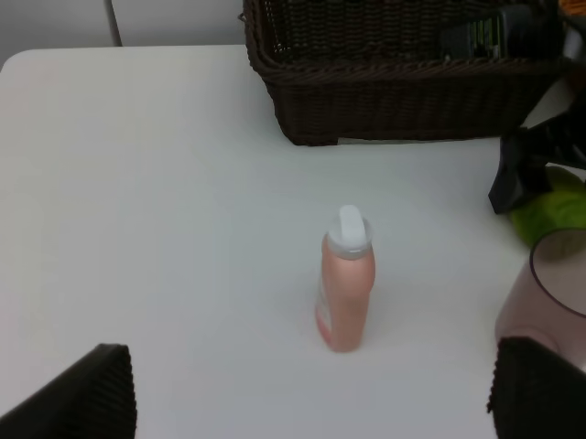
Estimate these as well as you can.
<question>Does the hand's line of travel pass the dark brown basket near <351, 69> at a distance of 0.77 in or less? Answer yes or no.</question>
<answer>No.</answer>
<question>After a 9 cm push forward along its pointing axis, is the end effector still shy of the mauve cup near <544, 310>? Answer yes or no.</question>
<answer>Yes.</answer>
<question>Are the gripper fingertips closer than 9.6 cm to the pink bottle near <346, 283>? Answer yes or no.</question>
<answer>No.</answer>
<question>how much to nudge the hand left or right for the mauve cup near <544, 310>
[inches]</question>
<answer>right 5.7</answer>
